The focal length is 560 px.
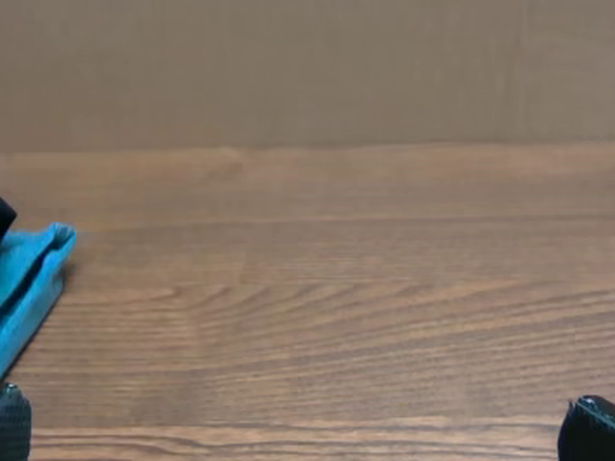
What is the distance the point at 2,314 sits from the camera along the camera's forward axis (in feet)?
1.11

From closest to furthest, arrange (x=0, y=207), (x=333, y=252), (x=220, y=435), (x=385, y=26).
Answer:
(x=220, y=435) < (x=0, y=207) < (x=333, y=252) < (x=385, y=26)

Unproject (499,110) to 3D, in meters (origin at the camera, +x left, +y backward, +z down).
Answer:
(-0.207, -0.604, -0.130)

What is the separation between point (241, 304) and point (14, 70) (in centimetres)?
37.7

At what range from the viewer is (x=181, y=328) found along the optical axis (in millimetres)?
367

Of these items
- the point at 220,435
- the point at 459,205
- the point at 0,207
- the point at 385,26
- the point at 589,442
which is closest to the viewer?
the point at 589,442

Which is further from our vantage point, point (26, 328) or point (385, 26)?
point (385, 26)

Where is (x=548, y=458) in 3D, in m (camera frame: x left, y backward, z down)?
(-0.120, -0.282, 0.113)

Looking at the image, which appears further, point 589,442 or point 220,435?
point 220,435

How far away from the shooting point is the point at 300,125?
0.61 meters

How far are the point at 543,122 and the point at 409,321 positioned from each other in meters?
0.36

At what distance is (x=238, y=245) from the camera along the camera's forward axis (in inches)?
17.79

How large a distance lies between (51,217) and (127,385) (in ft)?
0.75

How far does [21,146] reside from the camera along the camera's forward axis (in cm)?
60.9

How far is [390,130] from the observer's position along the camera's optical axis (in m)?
0.61

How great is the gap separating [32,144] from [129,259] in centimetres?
26.3

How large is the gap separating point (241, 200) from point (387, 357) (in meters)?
0.23

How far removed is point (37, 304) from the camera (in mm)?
360

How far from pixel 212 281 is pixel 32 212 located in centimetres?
20.7

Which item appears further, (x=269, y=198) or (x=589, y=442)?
(x=269, y=198)

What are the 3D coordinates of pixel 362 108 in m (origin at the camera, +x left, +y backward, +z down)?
(-0.059, -0.599, -0.130)

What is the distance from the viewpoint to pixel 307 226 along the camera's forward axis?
474 millimetres

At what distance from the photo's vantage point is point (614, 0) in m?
0.55
